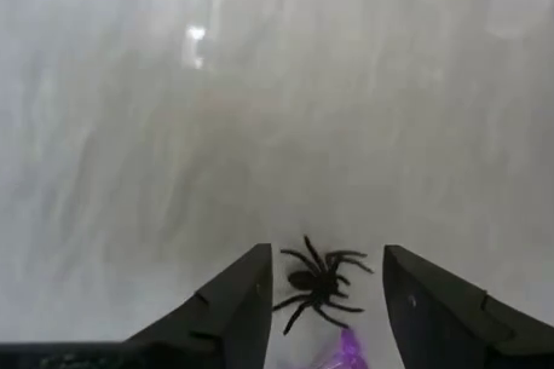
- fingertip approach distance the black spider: 0.013m
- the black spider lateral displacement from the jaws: Left by 0.002m
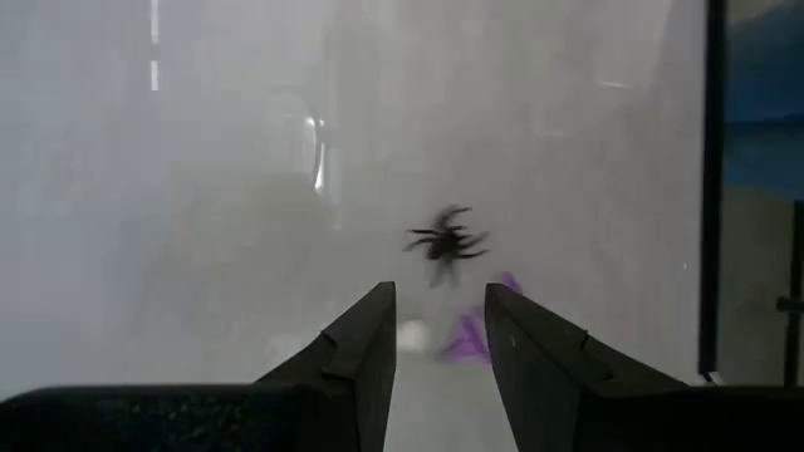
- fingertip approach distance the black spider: 0.064m
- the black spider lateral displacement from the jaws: Right by 0.009m
